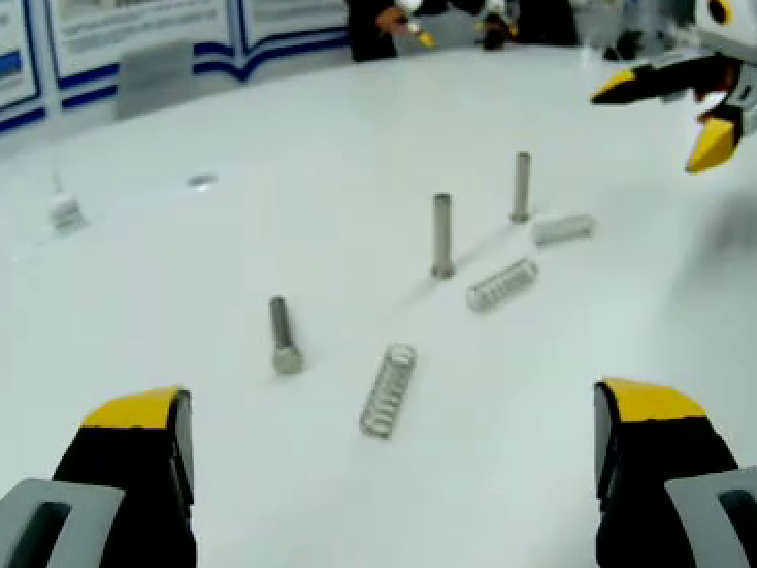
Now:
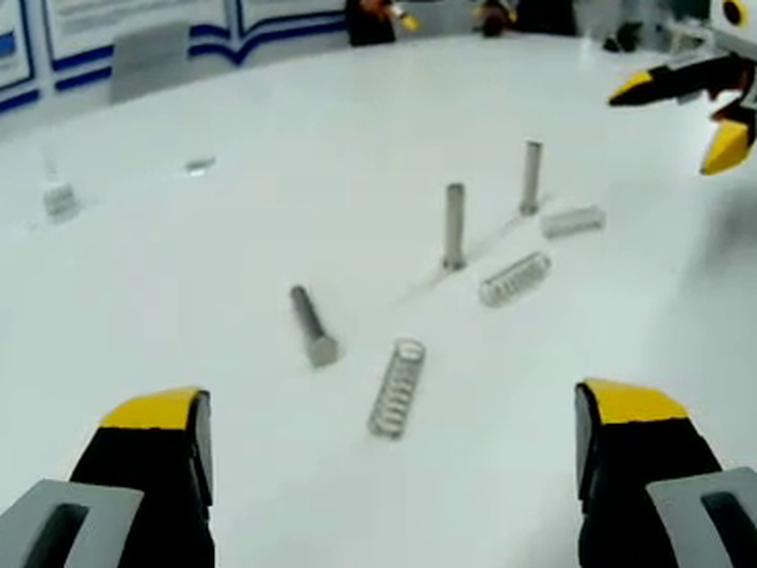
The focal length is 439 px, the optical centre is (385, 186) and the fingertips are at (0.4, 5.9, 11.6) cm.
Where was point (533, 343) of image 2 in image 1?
[526, 347]
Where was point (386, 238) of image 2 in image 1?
[378, 249]
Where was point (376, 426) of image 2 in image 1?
[366, 427]
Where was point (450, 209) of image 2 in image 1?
[438, 219]
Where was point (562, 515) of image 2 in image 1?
[568, 516]
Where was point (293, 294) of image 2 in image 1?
[273, 304]
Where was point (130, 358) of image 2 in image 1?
[126, 363]
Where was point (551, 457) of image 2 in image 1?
[555, 460]
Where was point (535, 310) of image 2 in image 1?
[526, 315]
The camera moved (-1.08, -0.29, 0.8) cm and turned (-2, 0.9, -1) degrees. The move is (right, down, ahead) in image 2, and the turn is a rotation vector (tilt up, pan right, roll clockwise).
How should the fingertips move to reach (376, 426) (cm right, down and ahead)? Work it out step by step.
Same point in image 1: (366, 427)
Lens distortion: too large to triangulate
Depth ≈ 17.5 cm
Right of the camera ≈ -0.4 cm
Down from the camera ≈ 10.7 cm
Offset = (right, down, depth) - fingertips = (-0.4, 10.7, 17.5) - (0.4, 5.9, 11.6) = (-0.8, 4.8, 5.9) cm
Between the fingers? no
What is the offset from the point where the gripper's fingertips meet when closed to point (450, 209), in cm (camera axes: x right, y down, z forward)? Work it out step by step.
Same point in image 1: (438, 219)
Lens distortion: small
With the camera's turn undone = (438, 219) rotated by (2, -0.9, 1) degrees = (430, 204)
Disparity in x = 430 - 450 = -20 px
Pixels from centre = 430 - 385 = 45 px
Depth = (focal length * move right - pixels from centre * move ahead) / disparity = (439 * (-1.08) - 45 * 0.8) / (-20) = (-474.12 - 36) / (-20) = -510.12 / (-20) = 25.5 cm
Right of the camera = (x - centre x) * depth / focal length = (450 - 385) * 25.5 / 439 = 3.8 cm
Down from the camera = (y - centre y) * depth / focal length = (209 - 186) * 25.5 / 439 = 1.3 cm
Offset = (right, down, depth) - fingertips = (3.8, 1.3, 25.5) - (0.4, 5.9, 11.6) = (3.4, -4.6, 13.9) cm
Between the fingers? no
